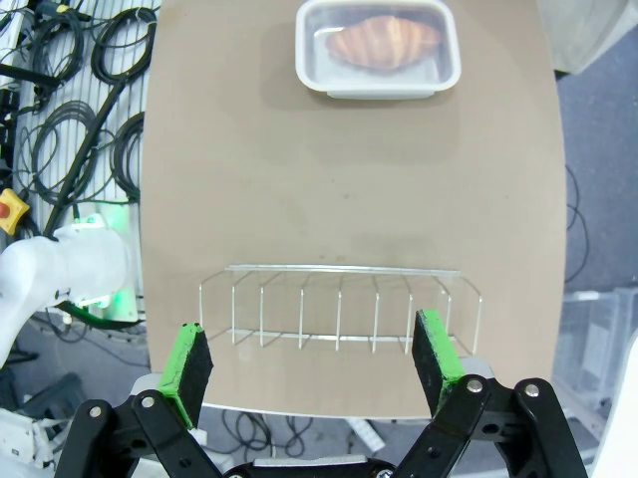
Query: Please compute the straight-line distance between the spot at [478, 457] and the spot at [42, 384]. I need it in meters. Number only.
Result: 2.399
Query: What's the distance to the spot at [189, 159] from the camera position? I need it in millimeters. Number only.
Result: 469
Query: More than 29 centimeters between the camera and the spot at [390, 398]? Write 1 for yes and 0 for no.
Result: 1
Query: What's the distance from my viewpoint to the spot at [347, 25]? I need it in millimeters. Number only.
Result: 409
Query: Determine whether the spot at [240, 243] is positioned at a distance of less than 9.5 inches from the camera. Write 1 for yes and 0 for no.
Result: 0
